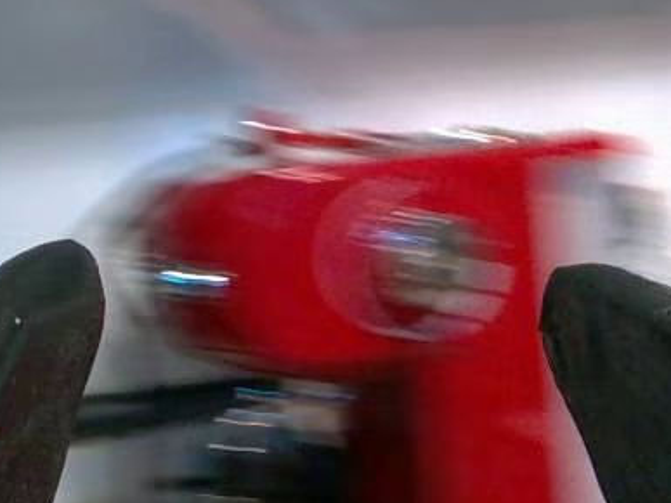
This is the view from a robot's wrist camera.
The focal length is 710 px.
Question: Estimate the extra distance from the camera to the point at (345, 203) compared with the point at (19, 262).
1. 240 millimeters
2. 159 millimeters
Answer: 1

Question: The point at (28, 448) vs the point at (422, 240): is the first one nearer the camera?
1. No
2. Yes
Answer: 2

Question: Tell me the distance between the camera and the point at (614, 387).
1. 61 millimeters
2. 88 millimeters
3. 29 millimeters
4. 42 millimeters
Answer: 2

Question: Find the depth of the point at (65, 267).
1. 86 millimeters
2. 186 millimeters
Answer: 1

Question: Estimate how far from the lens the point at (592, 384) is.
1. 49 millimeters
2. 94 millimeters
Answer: 2

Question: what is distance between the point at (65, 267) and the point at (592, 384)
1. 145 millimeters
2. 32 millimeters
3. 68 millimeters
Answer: 3

